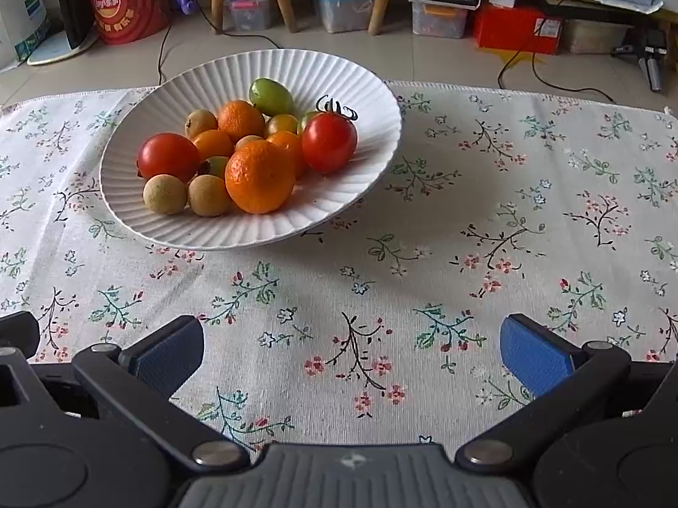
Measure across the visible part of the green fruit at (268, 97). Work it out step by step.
Real size: about 3.6 cm
Endpoints: (250, 88), (292, 109)
Size in pixels = sqrt((292 - 250)^2 + (109 - 88)^2) = 47 px
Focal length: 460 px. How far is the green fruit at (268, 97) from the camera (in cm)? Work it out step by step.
Distance from the camera = focal length * real size / size in pixels = 460 * 3.6 / 47 = 35.2 cm
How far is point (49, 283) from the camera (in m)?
0.265
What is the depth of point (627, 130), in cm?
36.8
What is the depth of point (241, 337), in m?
0.240
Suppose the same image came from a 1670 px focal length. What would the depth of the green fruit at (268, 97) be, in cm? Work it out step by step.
Distance from the camera = focal length * real size / size in pixels = 1670 * 3.6 / 47 = 127.9 cm
